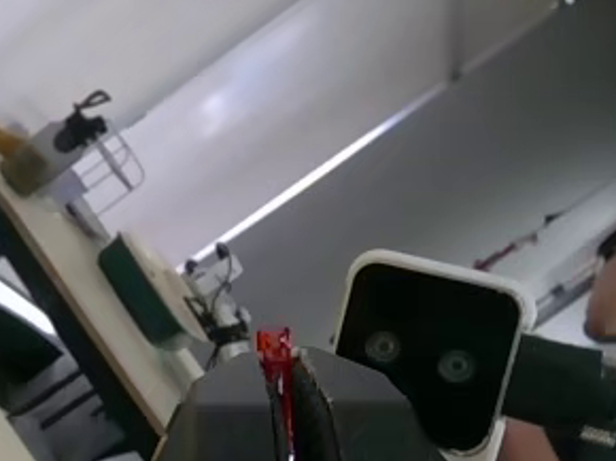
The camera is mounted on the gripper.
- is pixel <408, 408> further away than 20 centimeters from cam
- No
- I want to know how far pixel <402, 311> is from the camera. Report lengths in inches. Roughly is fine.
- 8 inches
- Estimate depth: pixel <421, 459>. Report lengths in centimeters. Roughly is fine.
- 7 centimeters
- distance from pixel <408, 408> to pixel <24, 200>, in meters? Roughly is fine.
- 1.31 meters
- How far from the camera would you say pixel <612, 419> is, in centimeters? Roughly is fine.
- 20 centimeters
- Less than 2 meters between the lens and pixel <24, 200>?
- Yes
